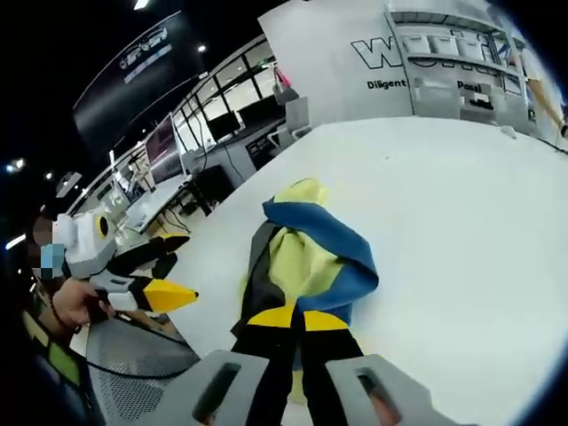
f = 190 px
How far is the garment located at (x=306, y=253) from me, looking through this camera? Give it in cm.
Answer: 25.7
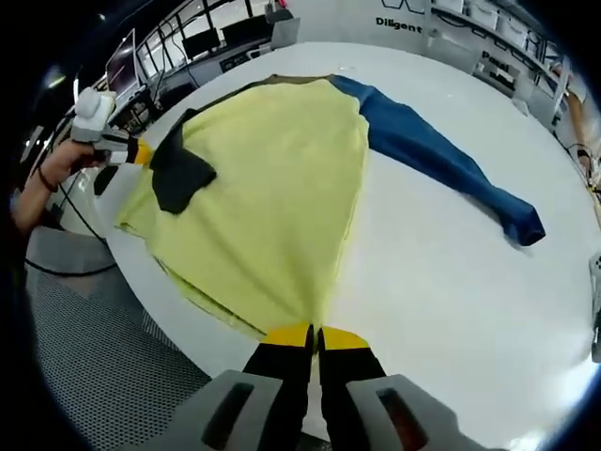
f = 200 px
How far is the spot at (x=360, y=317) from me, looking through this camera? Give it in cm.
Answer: 12.1
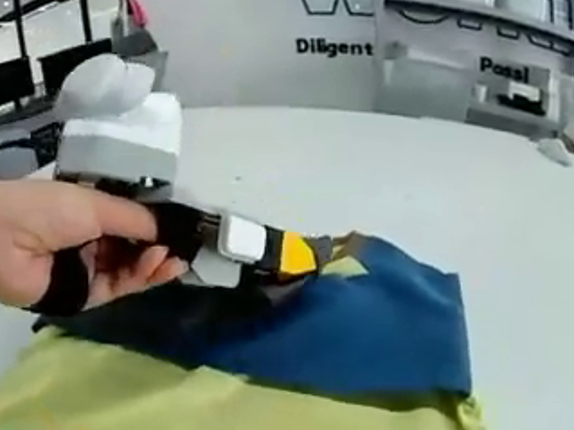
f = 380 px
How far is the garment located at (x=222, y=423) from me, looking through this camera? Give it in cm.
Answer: 19.2
